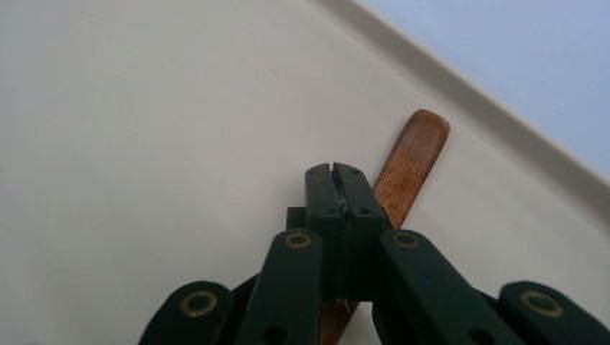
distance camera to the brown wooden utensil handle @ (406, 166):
11.7 centimeters
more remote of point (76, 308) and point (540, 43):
point (540, 43)
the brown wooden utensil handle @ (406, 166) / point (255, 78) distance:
7.6 centimeters
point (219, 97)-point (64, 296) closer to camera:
point (64, 296)
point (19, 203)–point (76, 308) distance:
5.1 centimeters
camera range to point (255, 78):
14.1 centimeters
